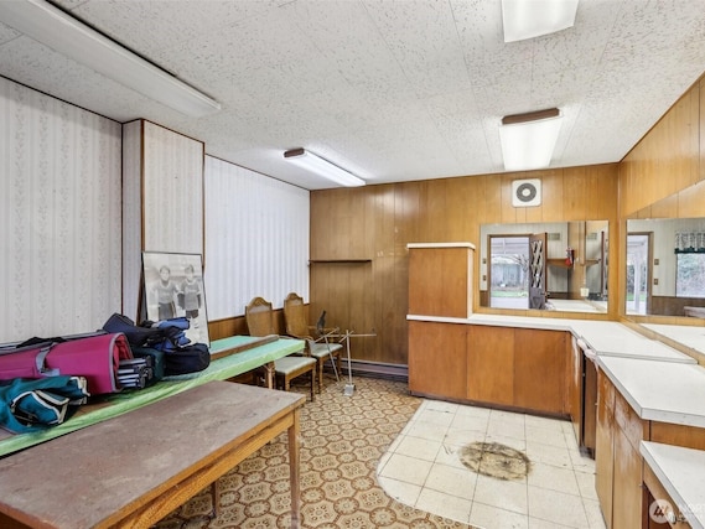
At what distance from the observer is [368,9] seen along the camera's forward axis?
153 cm

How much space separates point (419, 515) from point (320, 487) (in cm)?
72

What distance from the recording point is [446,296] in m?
3.86

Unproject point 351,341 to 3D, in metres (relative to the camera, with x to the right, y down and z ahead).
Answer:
(0.00, 1.15, 5.03)

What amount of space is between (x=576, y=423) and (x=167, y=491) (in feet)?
10.5

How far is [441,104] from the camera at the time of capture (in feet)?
7.92

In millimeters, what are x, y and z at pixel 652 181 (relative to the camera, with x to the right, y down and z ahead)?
(2472, -683, 2663)

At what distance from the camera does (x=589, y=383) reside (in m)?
2.56

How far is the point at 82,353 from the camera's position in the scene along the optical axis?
5.95 ft

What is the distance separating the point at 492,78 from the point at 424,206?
253 centimetres

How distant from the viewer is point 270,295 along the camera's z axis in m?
4.56

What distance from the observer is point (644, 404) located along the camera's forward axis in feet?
4.42

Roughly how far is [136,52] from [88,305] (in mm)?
1831

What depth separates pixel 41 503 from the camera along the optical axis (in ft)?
3.55

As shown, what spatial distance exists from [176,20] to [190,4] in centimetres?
16

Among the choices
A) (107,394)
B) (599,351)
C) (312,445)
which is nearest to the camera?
(107,394)

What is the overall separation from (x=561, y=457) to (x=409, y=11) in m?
3.29

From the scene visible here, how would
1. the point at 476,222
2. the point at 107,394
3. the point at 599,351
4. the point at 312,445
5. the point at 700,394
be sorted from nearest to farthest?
1. the point at 700,394
2. the point at 107,394
3. the point at 599,351
4. the point at 312,445
5. the point at 476,222

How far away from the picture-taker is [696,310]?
78.9 inches

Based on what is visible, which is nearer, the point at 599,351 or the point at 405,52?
the point at 405,52

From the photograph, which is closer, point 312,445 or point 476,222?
point 312,445

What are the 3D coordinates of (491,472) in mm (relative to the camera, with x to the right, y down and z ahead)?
(1052, 1569, 2494)
